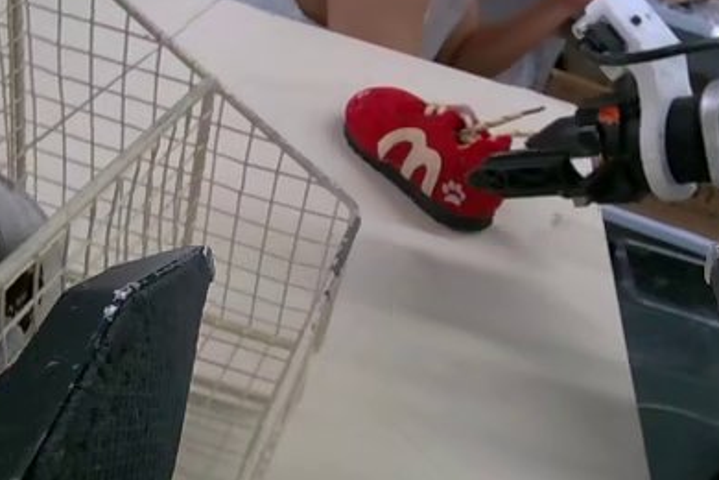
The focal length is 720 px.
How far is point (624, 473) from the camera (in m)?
0.36
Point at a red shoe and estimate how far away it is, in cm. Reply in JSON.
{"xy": [426, 146], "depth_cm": 49.4}
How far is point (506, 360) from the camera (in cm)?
40.4
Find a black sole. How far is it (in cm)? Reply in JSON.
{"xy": [459, 224], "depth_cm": 49.5}
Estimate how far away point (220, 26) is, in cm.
68.0
